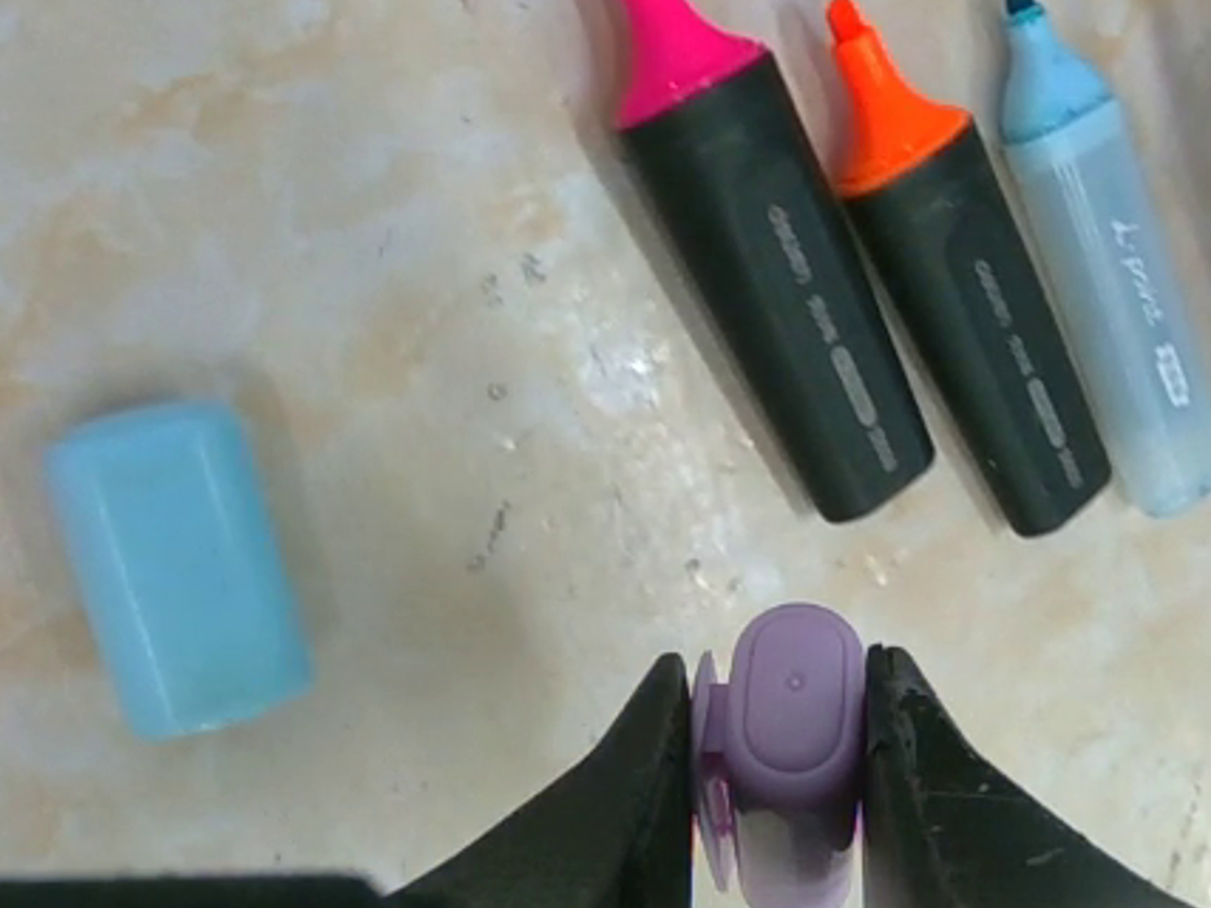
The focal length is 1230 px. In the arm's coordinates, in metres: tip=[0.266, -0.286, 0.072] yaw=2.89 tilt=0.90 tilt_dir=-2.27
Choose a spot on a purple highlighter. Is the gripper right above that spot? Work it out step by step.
Purple highlighter: pixel (781, 716)
Going straight down, the gripper lands at: (619, 611)
Offset right in the picture ≈ -0.013 m (as if seen from straight overhead; perspective puts the point's pixel right of the landing spot)
Offset up in the picture ≈ 0.002 m
Picture right, in the arm's axes = (cos(yaw), sin(yaw)) = (cos(2.89), sin(2.89)) = (-0.969, 0.249)
Picture up, in the arm's axes = (-sin(yaw), cos(yaw)) = (-0.249, -0.969)
Move = offset right × picture right + offset up × picture up = -0.013 × (-0.969, 0.249) + 0.002 × (-0.249, -0.969) = (0.012, -0.005) m
Target = tip + move = (0.266, -0.286) + (0.012, -0.005) = (0.278, -0.291) m
Distance to move = √(0.012² + (-0.005)²) = 0.013 m
Lined up (within 0.02 m)? 0.013 < 0.02, so yes
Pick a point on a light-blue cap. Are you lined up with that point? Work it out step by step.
Light-blue cap: pixel (154, 475)
Going straight down, the gripper lands at: (619, 611)
Offset right in the picture ≈ -0.066 m
Offset up in the picture ≈ 0.024 m
Picture right, in the arm's axes = (cos(yaw), sin(yaw)) = (cos(2.89), sin(2.89)) = (-0.969, 0.249)
Picture up, in the arm's axes = (-sin(yaw), cos(yaw)) = (-0.249, -0.969)
Move = offset right × picture right + offset up × picture up = -0.066 × (-0.969, 0.249) + 0.024 × (-0.249, -0.969) = (0.058, -0.040) m
Target = tip + move = (0.266, -0.286) + (0.058, -0.040) = (0.324, -0.326) m
Distance to move = √(0.058² + (-0.040)²) = 0.070 m
Lined up (within 0.02 m)? 0.070 ≥ 0.02, so no
